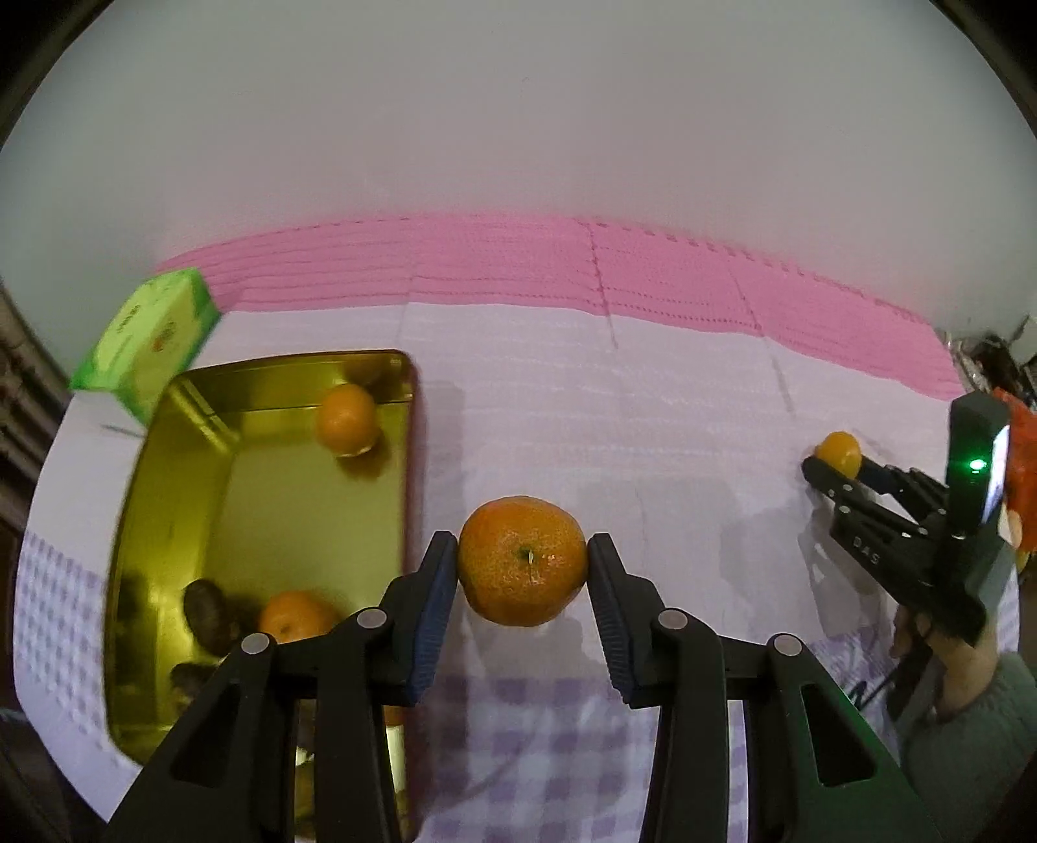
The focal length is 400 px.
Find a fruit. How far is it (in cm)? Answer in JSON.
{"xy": [520, 548], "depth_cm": 10.5}
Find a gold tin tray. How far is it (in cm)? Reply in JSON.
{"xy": [235, 498], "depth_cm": 19.2}
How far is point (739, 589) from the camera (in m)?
0.187
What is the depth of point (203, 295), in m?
0.243
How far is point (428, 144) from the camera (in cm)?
28.8
